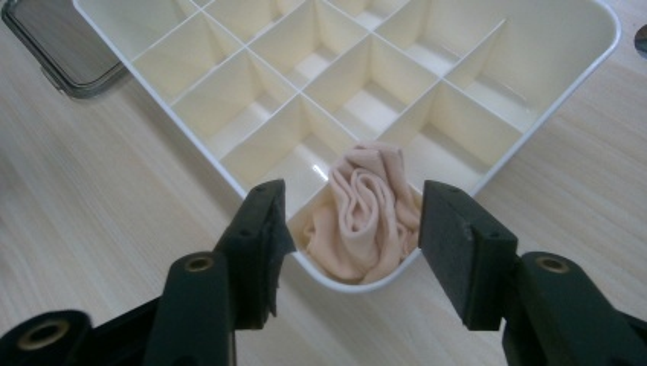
the depth at pixel column 437, row 163 (centimeters)? Leave out the unit.
22.8
Estimate how far from the lens pixel column 403, row 322 is. Report lengths in centimeters. Leave out the unit.
19.4
If you measured straight from pixel column 403, row 322 to pixel column 499, row 77 with a ruler, what would you get (centimeters)? Leave out the unit.
18.5
Taking depth into account, what's the distance between pixel column 48, row 136 and pixel column 560, row 194 (centimeters)? Leave out the unit.
40.1
